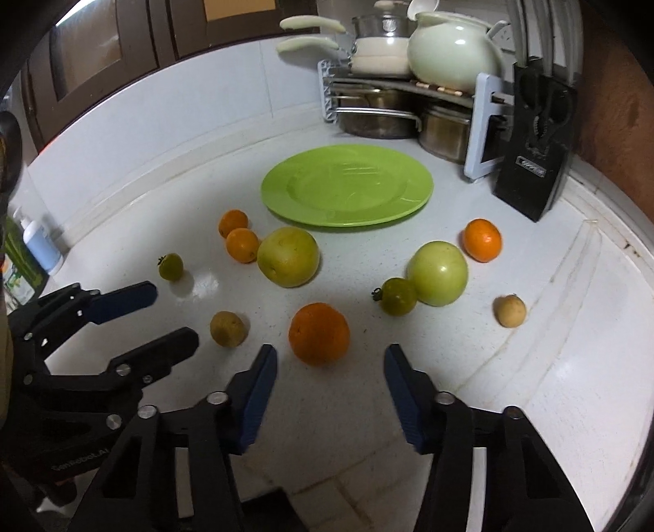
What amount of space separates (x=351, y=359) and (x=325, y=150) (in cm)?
32.7

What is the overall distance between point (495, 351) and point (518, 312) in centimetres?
3.5

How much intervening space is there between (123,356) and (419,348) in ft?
0.60

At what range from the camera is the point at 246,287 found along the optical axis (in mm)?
220

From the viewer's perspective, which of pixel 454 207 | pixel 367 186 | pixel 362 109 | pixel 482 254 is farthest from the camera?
pixel 362 109

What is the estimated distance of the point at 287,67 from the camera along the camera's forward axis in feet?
1.32

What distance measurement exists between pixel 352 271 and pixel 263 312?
84 mm

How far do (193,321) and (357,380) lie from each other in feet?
0.49

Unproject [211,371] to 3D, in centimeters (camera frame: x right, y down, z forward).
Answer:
(-9.1, 6.9, 16.9)

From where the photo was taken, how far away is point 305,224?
268 millimetres

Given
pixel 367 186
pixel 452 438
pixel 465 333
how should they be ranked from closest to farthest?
1. pixel 452 438
2. pixel 465 333
3. pixel 367 186

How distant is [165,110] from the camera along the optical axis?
336mm

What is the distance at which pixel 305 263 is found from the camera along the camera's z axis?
189 mm

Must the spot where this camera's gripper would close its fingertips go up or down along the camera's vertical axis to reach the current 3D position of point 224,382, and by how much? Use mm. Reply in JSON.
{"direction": "down", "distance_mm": 38}

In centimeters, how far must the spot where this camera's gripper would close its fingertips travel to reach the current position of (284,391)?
5.8

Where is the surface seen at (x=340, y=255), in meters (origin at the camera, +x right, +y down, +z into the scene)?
(0.009, -0.024, 0.235)

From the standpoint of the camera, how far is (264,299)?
0.21 m

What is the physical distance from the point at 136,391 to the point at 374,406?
0.14 meters

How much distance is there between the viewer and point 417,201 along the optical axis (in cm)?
25.4

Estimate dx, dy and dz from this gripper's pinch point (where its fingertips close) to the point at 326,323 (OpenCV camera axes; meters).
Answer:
(-0.004, -0.011, 0.019)

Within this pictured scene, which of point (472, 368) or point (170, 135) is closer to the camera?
point (472, 368)

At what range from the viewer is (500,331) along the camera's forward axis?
0.549ft

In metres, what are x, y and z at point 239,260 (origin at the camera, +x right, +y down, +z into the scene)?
(-0.087, -0.020, 0.228)

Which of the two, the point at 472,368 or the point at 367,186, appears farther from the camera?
the point at 367,186

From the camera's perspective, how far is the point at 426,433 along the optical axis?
0.204 ft

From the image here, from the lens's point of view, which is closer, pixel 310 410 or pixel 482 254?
pixel 310 410

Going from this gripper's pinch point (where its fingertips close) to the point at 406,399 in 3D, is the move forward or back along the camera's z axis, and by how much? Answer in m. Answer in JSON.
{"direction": "back", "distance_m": 0.049}
